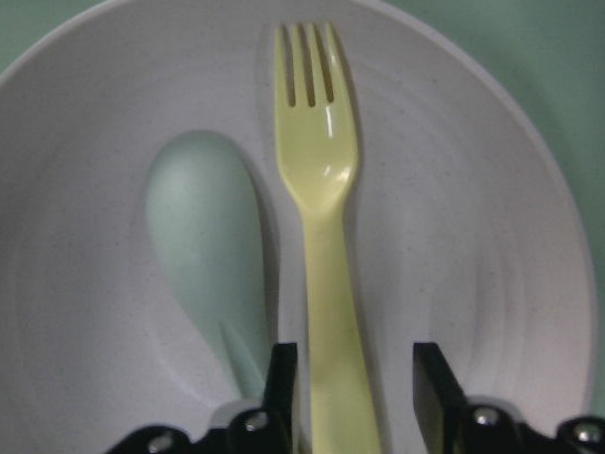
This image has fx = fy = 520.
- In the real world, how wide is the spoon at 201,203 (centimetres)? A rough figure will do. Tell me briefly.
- The physical width of the spoon at 201,203 comes out to 3 centimeters.
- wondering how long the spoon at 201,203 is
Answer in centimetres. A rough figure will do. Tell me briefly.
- The longest side of the spoon at 201,203 is approximately 7 centimeters.
